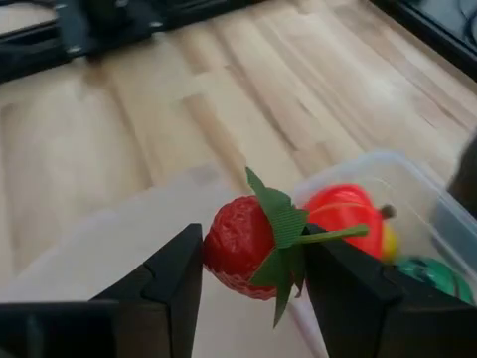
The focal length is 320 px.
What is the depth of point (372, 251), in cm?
18.6
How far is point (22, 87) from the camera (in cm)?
40.2
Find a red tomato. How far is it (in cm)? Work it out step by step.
Location: (340, 208)
Endpoints: (316, 194), (382, 229)
Size in the image = √((382 - 316)² + (229 - 194)²) = 75 px
True size ≈ 4.3 cm
Depth = focal length × true size / size in the image = 320 × 4.3 / 75 = 18.3 cm
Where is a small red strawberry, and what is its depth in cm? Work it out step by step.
Location: (240, 238)
Endpoints: (237, 199), (240, 293)
Size in the image = √((240 - 237)² + (293 - 199)²) = 94 px
True size ≈ 3.0 cm
Depth = focal length × true size / size in the image = 320 × 3.0 / 94 = 10.2 cm
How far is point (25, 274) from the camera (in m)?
0.27
